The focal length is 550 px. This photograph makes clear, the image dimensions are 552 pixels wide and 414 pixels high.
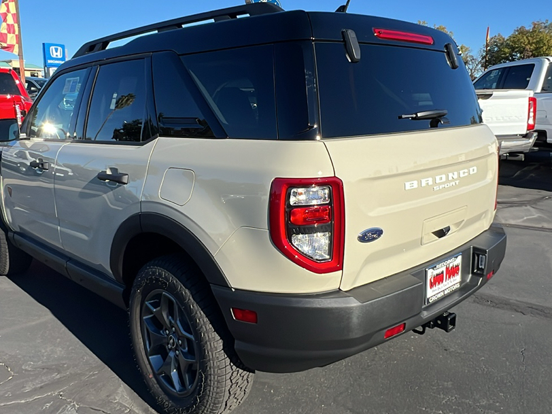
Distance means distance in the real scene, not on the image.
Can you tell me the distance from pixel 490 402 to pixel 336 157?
1.67 meters

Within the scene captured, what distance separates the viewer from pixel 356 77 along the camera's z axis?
2467mm

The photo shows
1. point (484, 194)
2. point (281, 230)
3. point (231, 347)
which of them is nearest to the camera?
point (281, 230)

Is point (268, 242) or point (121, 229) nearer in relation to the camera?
point (268, 242)

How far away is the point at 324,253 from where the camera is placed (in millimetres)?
2226

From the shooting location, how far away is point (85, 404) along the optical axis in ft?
9.73

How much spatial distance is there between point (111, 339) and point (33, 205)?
3.68 ft

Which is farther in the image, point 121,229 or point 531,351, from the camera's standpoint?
point 531,351

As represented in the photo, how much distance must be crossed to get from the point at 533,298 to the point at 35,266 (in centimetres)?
442

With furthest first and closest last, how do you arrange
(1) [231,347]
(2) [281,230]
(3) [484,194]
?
(3) [484,194], (1) [231,347], (2) [281,230]

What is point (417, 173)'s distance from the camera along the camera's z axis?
8.25 ft

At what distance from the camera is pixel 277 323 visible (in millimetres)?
2252

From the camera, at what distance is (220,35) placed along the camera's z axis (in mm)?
2568

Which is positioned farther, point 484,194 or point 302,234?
point 484,194

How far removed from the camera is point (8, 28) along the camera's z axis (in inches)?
634

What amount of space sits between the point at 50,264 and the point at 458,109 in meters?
2.85

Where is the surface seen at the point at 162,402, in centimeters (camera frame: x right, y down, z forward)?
(-57, 98, 281)

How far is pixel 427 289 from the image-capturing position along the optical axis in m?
2.59

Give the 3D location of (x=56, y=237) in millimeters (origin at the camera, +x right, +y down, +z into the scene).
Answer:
(-1465, 201, 3689)

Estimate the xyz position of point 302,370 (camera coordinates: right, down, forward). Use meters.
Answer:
(0.12, 0.70, 2.40)

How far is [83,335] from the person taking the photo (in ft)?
12.4

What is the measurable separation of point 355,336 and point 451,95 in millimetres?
1596

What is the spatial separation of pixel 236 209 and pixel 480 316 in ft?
8.05
